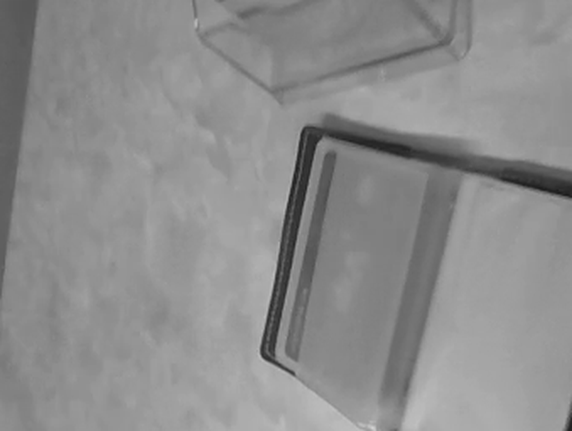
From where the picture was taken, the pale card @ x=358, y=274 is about 25 cm away.
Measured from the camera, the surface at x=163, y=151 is 40 cm away.
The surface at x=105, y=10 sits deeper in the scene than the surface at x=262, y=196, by 16 cm.
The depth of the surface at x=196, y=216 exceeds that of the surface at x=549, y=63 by 16 cm.
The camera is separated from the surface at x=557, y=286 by 18 cm.
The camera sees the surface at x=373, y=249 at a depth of 24 cm.
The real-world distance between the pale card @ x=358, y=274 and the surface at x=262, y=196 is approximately 9 cm.
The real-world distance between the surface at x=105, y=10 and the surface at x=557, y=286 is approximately 39 cm.
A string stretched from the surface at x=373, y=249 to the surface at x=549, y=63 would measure 9 cm.
